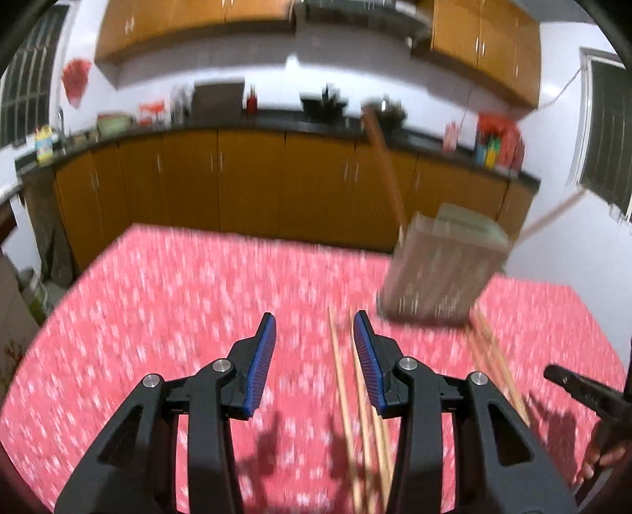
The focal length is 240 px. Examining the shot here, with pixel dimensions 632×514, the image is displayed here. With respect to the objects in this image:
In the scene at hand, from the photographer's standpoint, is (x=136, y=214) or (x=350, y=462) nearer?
(x=350, y=462)

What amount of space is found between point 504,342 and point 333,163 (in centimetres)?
119.8

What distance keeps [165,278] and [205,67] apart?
1907 millimetres

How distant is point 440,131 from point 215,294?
2.07 meters

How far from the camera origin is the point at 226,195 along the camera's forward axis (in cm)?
135.5

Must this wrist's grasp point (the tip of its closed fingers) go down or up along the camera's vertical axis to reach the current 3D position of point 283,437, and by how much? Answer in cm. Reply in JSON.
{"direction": "down", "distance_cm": 12.6}

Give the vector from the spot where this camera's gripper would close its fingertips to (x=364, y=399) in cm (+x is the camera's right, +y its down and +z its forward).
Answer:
(5.0, 10.9, 8.1)

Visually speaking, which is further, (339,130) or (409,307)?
(339,130)

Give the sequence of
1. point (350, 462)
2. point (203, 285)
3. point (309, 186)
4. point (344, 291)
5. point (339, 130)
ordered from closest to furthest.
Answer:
point (350, 462)
point (203, 285)
point (344, 291)
point (339, 130)
point (309, 186)

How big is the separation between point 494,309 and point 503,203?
1561 millimetres

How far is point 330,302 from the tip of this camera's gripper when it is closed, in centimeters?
20.0

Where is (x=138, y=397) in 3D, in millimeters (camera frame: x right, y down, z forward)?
(-56, 44, 52)

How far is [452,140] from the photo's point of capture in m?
1.58

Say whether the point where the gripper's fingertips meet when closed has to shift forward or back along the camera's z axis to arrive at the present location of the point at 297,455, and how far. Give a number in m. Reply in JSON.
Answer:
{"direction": "forward", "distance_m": 0.028}

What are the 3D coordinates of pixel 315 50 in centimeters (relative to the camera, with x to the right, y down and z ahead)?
(0.3, -150.5, 130.7)

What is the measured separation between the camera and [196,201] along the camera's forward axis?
1.36 meters

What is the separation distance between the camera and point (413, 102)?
151.9 cm

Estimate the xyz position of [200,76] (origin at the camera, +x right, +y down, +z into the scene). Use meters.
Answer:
(-0.891, -1.397, 1.354)

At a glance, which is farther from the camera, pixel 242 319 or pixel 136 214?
pixel 136 214

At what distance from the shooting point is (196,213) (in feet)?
4.63

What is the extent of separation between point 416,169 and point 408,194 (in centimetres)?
16.9

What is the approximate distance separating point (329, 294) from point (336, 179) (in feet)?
3.62

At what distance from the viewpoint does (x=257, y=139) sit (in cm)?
118.2

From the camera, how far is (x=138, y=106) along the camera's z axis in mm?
1391

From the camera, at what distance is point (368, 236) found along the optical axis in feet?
5.05

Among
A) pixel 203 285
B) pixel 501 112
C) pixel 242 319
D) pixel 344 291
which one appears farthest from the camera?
pixel 501 112

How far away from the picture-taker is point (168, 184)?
128.4 centimetres
